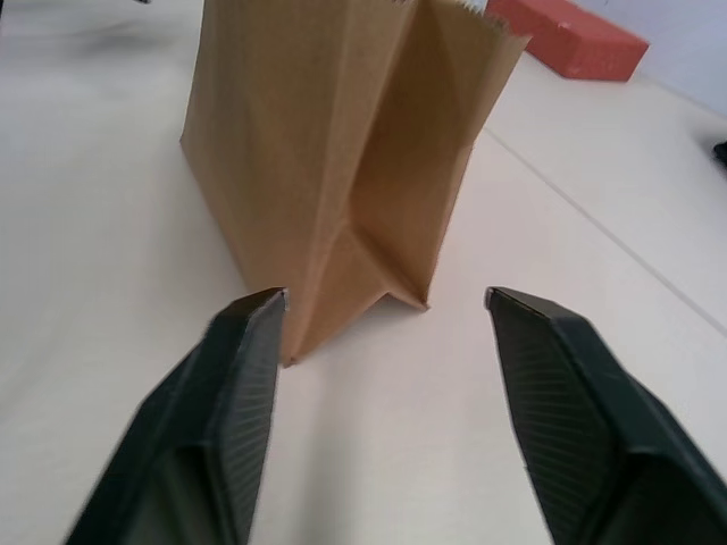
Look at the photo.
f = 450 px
Seen from the camera, the spot at pixel (256, 464) lies at a depth of 2.8 in.
Along the camera's viewing axis, the spot at pixel (339, 399) is 7.0 in out.
A string stretched from the spot at pixel (322, 261) to the spot at pixel (339, 399) would measure 2.3 in.
The spot at pixel (337, 496) lies at roughly 6.1 in from the camera.
The camera sees the spot at pixel (354, 80) at a depth of 5.1 in.
